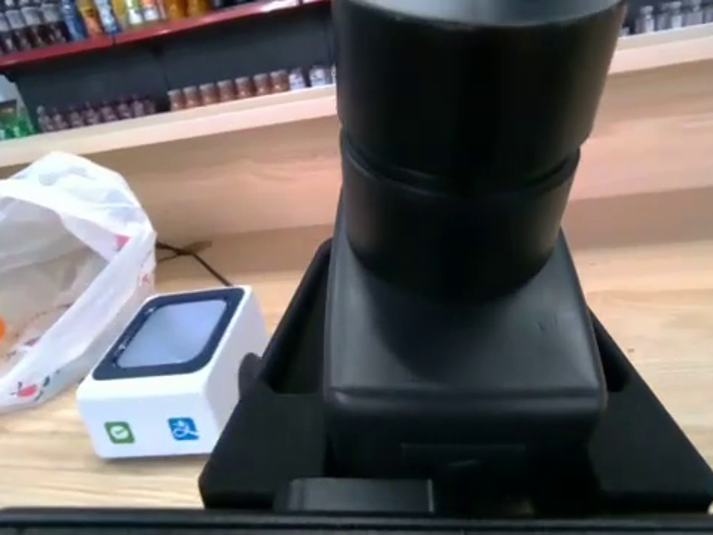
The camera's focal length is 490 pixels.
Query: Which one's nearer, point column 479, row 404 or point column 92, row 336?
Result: point column 479, row 404
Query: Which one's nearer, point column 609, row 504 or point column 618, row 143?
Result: point column 609, row 504
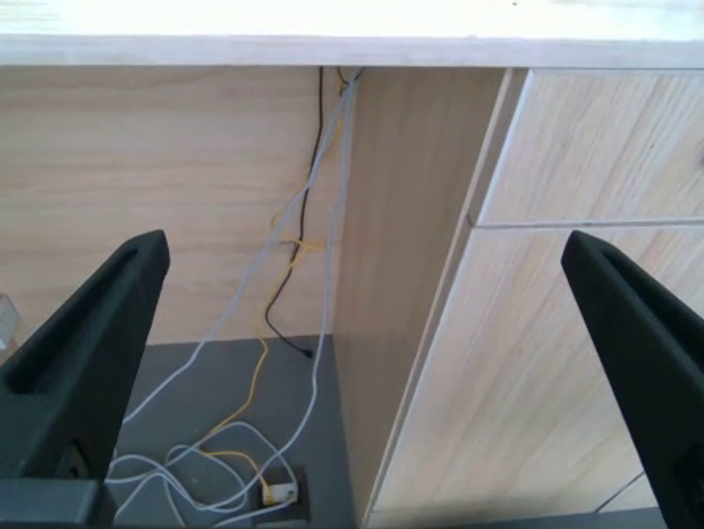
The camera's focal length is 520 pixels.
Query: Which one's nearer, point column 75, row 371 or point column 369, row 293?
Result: point column 75, row 371
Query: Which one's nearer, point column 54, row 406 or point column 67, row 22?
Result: point column 54, row 406
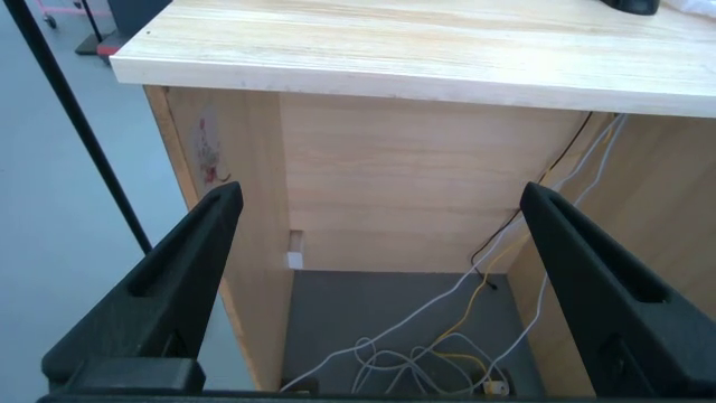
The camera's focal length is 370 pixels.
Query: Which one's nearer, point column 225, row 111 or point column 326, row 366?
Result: point column 225, row 111
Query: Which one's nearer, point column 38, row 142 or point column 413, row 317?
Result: point column 413, row 317
